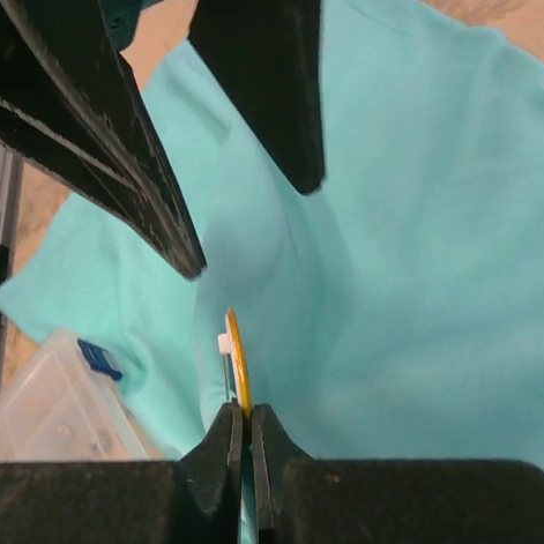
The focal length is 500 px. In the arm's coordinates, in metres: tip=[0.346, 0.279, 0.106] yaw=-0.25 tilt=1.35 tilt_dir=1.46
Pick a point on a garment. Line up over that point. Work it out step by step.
Garment: pixel (483, 299)
Where the gripper would land: (364, 467)
Offset right in the picture: about 0.063 m
Offset up in the picture: about 0.059 m
Picture right, in the arm's axes = (cos(yaw), sin(yaw)) = (cos(-0.25), sin(-0.25)) = (0.969, -0.247)
Picture up, in the arm's axes = (-sin(yaw), cos(yaw)) = (0.247, 0.969)
Move = offset right * picture right + offset up * picture up = 0.063 * (0.969, -0.247) + 0.059 * (0.247, 0.969) = (0.076, 0.042) m
Target = tip + move = (0.346, 0.279) + (0.076, 0.042) = (0.422, 0.321) m
Distance to move = sqrt(0.076^2 + 0.042^2) = 0.087 m
Lined up to begin with (within 0.02 m)? 0.087 >= 0.02, so no
